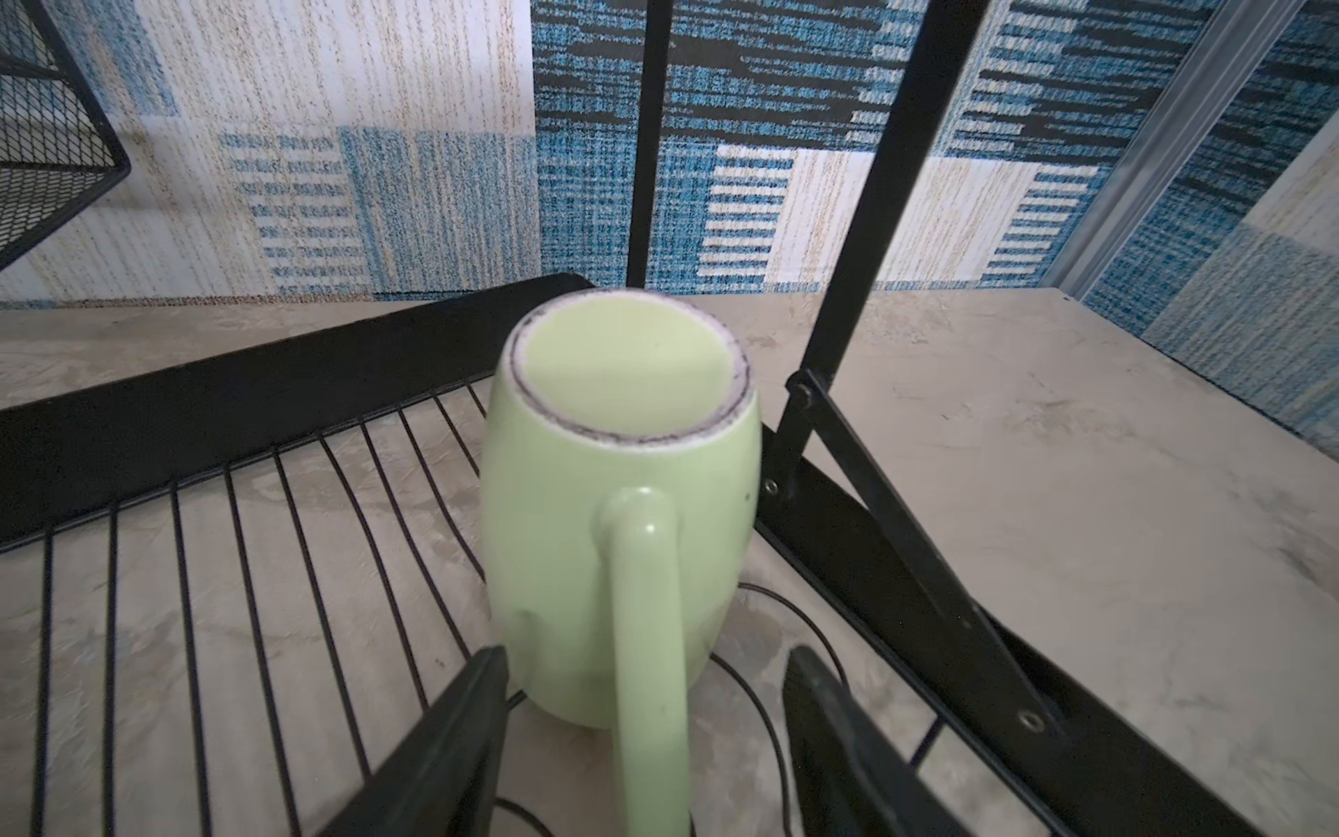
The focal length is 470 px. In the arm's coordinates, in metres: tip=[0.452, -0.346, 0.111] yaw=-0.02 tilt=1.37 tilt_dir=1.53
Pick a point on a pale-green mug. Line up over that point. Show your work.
Pale-green mug: at (622, 507)
Where the gripper would land: (648, 671)
Offset right in the picture ≈ -0.008 m
Offset up in the picture ≈ 0.014 m
Picture right, in the arm's axes = (cos(yaw), sin(yaw)) = (cos(-0.02), sin(-0.02)) = (1.000, -0.020)
Picture up, in the arm's axes = (-sin(yaw), cos(yaw)) = (0.020, 1.000)
Move = offset right × picture right + offset up × picture up = -0.008 × (1.000, -0.020) + 0.014 × (0.020, 1.000) = (-0.008, 0.014) m
New position = tip + move = (0.452, -0.346) + (-0.008, 0.014) = (0.444, -0.332) m
Length of the move = √((-0.008)² + 0.014²) = 0.016 m
Lined up already (within 0.02 m)? 0.016 < 0.02, so yes
